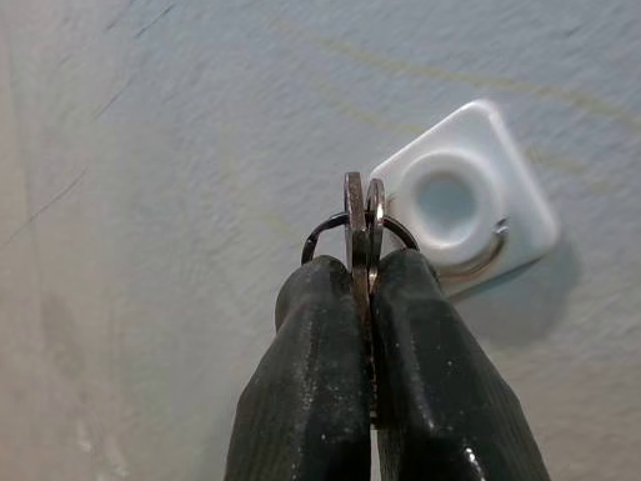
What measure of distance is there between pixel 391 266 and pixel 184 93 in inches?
4.87

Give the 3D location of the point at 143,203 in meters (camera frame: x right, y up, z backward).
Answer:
(-0.077, 0.016, -0.221)

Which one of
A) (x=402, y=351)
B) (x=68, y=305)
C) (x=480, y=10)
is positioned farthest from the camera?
(x=68, y=305)

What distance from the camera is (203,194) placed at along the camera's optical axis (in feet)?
0.634

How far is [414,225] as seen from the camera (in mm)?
127

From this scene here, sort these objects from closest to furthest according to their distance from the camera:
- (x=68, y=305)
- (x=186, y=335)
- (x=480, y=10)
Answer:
(x=480, y=10) → (x=186, y=335) → (x=68, y=305)

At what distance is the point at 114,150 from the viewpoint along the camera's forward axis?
230 mm

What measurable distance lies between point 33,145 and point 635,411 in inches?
11.99

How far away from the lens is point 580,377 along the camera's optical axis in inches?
4.53

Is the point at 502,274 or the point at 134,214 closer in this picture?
the point at 502,274

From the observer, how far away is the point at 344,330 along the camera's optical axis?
0.230 ft

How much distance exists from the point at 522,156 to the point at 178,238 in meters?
0.142

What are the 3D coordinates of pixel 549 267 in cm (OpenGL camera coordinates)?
(5.3, -0.6, -11.5)

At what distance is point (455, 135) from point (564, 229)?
33 millimetres

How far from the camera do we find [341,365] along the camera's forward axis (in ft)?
0.211

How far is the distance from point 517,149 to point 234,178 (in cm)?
10.0

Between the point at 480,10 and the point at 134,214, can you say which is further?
the point at 134,214

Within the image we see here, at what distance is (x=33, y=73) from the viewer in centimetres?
27.0

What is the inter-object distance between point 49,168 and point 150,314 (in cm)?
11.0

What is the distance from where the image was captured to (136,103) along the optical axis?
211mm

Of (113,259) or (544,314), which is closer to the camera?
(544,314)

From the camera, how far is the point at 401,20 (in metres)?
0.129

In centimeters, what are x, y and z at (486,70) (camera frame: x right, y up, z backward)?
(3.9, 3.9, -11.7)
